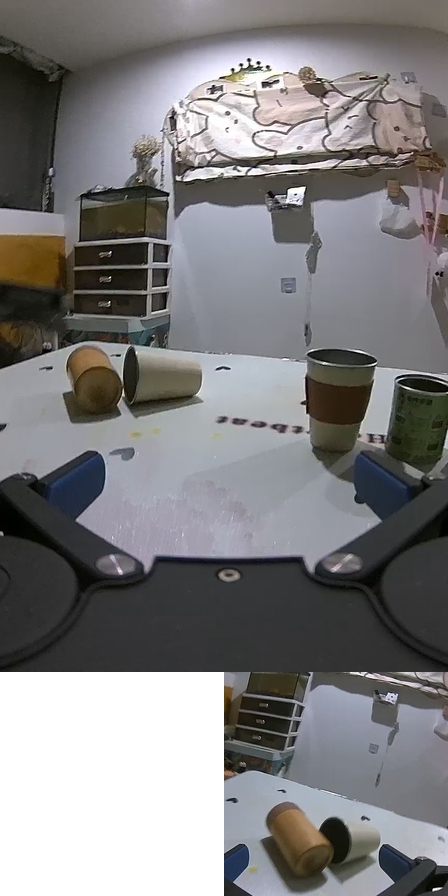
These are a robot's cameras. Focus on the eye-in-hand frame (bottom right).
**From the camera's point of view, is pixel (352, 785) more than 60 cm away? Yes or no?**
yes

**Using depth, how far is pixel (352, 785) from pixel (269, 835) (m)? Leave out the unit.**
0.936

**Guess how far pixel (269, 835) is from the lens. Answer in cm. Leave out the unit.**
36.9

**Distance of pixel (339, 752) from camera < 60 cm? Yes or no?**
no

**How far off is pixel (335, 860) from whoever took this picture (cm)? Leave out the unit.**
33.3

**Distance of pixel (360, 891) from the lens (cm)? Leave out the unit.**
29.4

